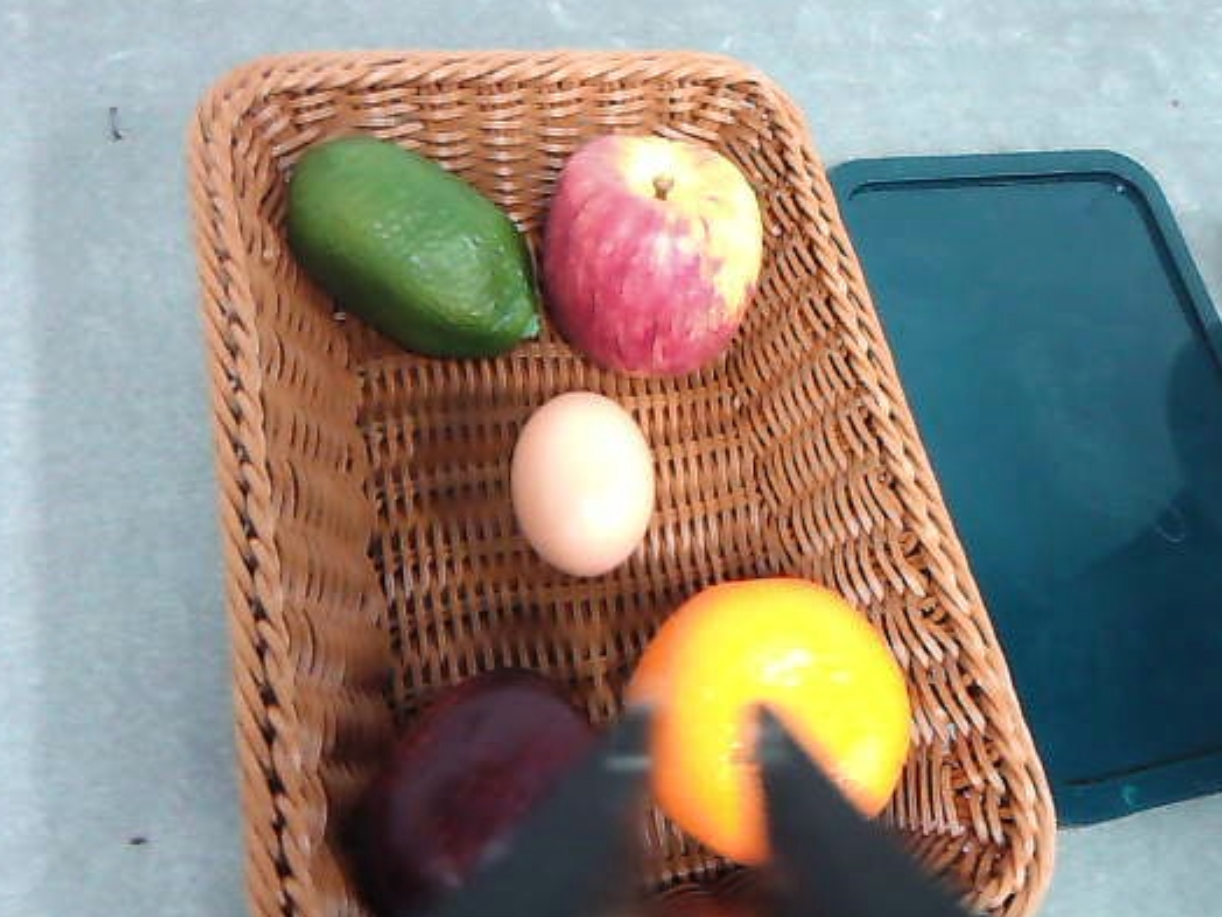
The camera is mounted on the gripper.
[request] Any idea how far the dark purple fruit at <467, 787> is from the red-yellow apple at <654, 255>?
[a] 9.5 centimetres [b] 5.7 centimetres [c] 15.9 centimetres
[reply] c
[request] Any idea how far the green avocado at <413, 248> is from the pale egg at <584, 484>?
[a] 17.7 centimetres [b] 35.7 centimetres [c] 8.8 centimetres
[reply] c
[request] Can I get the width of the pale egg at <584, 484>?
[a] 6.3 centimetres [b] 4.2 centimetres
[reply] b
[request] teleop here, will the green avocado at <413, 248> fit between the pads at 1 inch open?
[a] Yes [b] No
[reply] b
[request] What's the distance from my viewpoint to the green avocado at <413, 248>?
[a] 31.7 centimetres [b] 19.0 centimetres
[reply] a
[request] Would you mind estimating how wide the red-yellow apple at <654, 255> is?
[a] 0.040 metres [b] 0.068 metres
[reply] b
